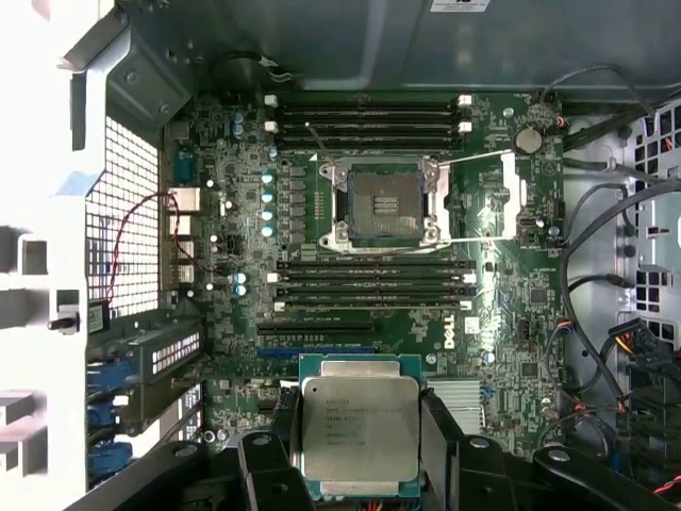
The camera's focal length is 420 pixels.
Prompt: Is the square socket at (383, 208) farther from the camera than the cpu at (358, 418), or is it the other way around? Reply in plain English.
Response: Of the square socket at (383, 208) and the cpu at (358, 418), the one with the larger depth is the square socket.

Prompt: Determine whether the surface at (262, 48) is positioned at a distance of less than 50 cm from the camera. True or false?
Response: true

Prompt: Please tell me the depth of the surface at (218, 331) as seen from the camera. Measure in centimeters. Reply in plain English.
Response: The surface at (218, 331) lies at roughly 33.3 cm from the camera.

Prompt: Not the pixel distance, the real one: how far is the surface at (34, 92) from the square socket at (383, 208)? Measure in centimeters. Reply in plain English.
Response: The direct distance between the surface at (34, 92) and the square socket at (383, 208) works out to 30.5 cm.

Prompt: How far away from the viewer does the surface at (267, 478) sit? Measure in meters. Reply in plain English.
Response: The surface at (267, 478) lies at roughly 0.084 m from the camera.

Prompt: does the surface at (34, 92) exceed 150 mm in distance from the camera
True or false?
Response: true

